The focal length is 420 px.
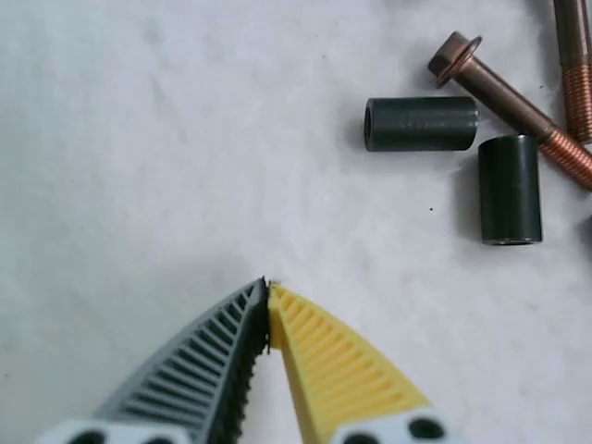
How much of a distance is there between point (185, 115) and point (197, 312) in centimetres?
7.8

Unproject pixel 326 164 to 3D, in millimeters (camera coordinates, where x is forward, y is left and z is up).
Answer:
(163, -12, 24)

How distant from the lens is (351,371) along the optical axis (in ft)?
0.312

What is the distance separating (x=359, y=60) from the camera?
16.8cm

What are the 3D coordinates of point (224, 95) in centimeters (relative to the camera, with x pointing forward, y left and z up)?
(16.9, 2.9, 5.2)

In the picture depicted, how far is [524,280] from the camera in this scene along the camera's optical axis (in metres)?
0.155

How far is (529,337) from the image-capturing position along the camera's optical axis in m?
0.151

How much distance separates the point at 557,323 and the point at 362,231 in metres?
0.078

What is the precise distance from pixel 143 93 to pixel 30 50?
0.053m

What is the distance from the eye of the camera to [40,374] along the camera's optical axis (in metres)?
0.156

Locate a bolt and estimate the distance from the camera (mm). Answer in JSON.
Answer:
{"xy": [509, 97], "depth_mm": 157}

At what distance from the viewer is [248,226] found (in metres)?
0.161

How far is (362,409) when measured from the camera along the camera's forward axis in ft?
0.280

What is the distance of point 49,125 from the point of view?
16.8 cm

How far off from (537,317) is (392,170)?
7.5 centimetres
